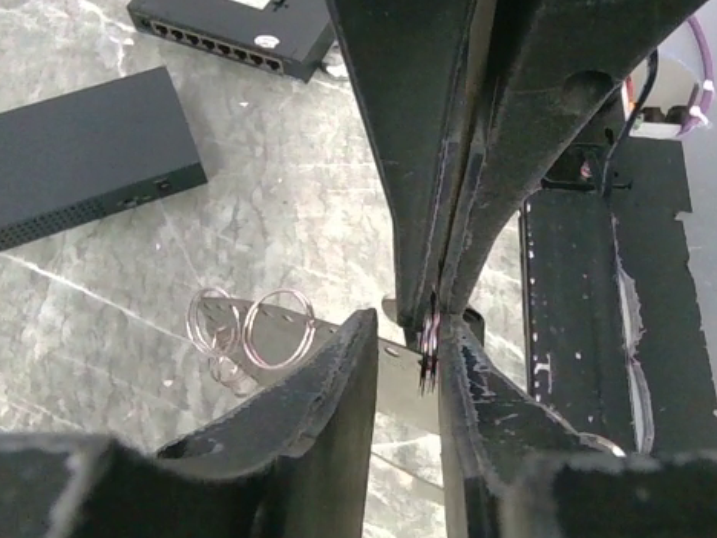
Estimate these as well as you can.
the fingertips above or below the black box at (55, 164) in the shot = Below.
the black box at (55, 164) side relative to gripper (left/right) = Left.
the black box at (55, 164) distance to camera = 45.2 centimetres.
